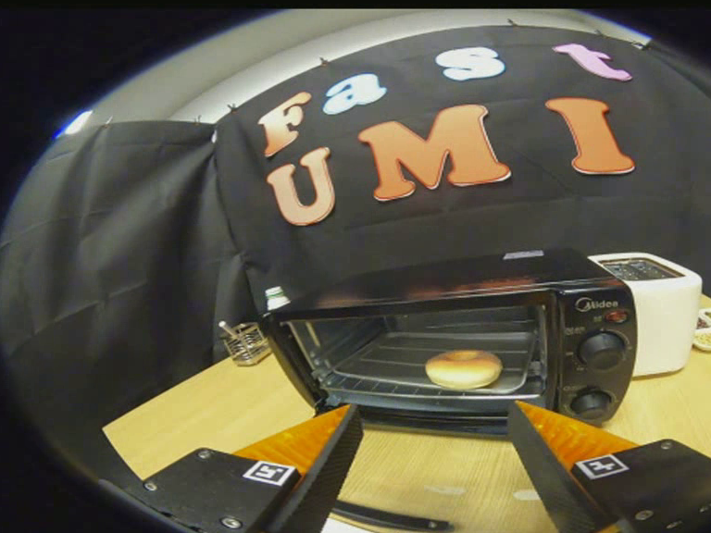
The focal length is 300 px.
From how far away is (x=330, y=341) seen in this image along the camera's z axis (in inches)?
16.15

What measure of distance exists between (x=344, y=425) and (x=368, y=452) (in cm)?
22.8

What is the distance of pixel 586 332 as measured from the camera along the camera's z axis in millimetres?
154

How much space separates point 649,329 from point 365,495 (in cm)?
37.6

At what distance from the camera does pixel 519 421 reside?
106mm

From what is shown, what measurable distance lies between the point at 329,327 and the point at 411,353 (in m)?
0.124

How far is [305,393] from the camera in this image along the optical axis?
0.367 metres

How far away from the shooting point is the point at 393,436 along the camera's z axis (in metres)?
0.295

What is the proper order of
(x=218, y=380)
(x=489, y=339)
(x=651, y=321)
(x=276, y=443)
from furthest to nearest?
1. (x=218, y=380)
2. (x=489, y=339)
3. (x=651, y=321)
4. (x=276, y=443)

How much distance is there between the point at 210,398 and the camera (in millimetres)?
549

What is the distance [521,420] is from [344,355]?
0.335m

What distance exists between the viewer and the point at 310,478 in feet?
0.236

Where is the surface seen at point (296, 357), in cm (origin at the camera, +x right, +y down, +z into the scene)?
(-8.0, 12.8, 35.9)

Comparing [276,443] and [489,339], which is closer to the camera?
[276,443]

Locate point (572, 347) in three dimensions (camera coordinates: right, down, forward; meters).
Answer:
(0.150, 0.064, 0.161)

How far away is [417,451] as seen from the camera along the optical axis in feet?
0.843

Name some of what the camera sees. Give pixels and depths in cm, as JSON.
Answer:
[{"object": "black toaster oven", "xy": [453, 339], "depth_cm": 40.2}]

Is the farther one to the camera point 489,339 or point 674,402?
point 489,339
